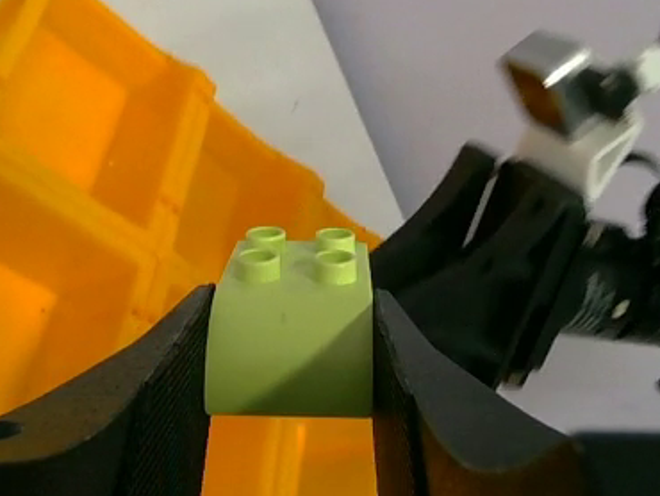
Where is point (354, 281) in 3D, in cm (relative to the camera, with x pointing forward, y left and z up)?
(14.0, -0.5, -0.6)

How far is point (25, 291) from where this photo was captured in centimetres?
39.7

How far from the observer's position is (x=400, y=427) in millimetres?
83

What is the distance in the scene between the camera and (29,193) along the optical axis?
0.331 metres

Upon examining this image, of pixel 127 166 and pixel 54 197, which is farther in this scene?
pixel 127 166

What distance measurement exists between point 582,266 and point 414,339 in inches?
8.63

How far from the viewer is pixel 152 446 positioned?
0.299 ft

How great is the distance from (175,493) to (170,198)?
0.313m

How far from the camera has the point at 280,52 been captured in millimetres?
683

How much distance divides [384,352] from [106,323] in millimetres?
284

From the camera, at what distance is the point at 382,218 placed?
767mm

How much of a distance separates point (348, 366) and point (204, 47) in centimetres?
50.9

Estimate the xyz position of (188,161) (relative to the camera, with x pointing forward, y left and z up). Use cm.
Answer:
(42.5, 8.7, 5.3)

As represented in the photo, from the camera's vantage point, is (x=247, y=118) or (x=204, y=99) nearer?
(x=204, y=99)

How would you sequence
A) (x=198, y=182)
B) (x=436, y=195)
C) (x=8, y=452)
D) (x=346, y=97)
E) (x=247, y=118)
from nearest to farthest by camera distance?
(x=8, y=452) < (x=436, y=195) < (x=198, y=182) < (x=247, y=118) < (x=346, y=97)

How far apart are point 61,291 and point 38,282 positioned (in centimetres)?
1.4

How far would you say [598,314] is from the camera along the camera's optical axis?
13.03 inches

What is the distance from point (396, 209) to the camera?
80.1 centimetres

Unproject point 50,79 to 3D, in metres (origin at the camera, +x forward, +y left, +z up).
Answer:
(0.448, 0.182, 0.110)

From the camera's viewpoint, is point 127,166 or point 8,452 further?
point 127,166

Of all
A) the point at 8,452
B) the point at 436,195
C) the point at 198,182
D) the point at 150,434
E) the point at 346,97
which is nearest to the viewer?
the point at 8,452

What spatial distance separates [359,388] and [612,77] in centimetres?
22.0

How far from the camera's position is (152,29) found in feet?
1.776
